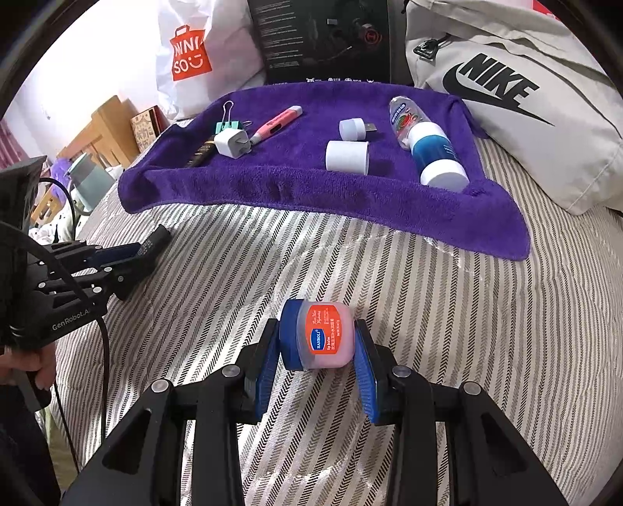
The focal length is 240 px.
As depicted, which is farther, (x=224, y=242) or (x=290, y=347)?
(x=224, y=242)

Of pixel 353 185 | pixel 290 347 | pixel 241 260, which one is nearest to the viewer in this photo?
pixel 290 347

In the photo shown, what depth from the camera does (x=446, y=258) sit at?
0.141 metres

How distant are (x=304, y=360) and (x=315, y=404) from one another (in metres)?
0.030

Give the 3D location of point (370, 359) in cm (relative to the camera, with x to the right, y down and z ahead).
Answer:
(2.0, 3.6, 8.4)

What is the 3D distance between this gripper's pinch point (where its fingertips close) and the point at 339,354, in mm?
29

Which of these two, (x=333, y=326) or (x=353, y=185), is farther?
(x=353, y=185)

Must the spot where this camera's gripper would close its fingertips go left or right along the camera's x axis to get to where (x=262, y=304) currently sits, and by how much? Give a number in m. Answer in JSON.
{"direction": "left", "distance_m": 0.034}

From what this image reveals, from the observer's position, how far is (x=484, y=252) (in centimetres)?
13.5

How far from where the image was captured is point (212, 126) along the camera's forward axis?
0.878ft

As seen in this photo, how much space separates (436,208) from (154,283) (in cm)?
21.5

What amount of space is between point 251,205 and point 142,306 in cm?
12.6

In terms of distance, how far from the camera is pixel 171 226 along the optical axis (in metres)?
0.199

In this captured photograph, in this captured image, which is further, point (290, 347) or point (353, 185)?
point (353, 185)

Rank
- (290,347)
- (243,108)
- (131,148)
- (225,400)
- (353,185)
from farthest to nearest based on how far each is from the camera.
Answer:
(131,148) → (243,108) → (353,185) → (290,347) → (225,400)

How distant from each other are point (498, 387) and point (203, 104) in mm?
528

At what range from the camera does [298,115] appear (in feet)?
0.842

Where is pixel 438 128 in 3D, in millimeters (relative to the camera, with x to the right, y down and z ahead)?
(102, -114, 158)

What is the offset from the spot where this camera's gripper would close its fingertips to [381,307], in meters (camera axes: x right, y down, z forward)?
(0.036, -0.012, 0.003)

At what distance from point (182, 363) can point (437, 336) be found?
15.7 centimetres

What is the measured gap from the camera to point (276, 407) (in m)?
0.110

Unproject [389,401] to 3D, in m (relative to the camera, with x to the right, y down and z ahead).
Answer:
(0.024, 0.044, 0.066)

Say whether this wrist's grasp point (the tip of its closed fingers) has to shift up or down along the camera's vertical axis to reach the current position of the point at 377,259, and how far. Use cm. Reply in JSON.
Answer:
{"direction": "up", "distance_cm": 4.0}

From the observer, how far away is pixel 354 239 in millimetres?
159

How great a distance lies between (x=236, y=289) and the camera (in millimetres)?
152

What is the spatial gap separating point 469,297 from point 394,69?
0.341m

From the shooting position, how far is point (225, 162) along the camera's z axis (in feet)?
0.745
